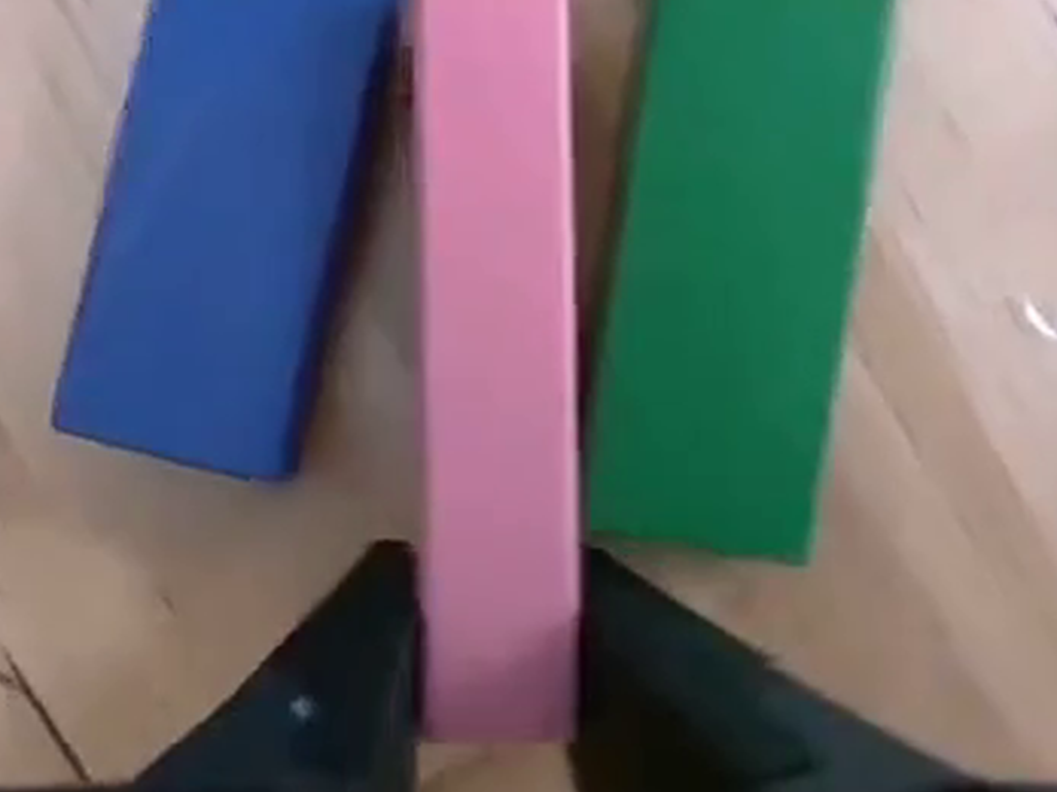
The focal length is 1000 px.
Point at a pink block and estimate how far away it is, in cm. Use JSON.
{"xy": [494, 47], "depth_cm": 9.1}
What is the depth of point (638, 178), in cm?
9.8
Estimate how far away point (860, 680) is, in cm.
11.0
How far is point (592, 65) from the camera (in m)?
0.114
